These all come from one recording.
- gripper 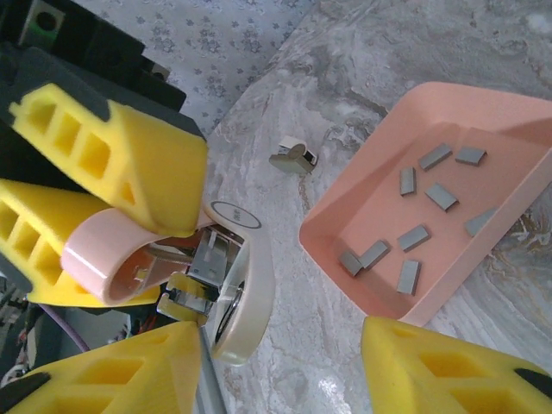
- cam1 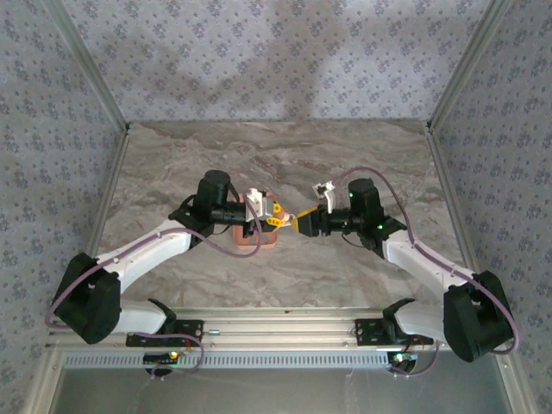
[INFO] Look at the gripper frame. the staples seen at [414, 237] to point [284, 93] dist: 36.1 cm.
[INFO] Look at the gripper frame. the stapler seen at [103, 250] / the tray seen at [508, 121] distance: 28.2 cm.
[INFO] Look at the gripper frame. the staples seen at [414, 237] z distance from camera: 26.8 cm.
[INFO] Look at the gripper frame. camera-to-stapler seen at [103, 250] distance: 8.3 cm.
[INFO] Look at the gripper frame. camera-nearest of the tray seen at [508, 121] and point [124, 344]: Point [124, 344].
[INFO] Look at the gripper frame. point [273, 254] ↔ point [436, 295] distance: 19.9 cm.
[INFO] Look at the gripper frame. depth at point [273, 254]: 38.2 cm.
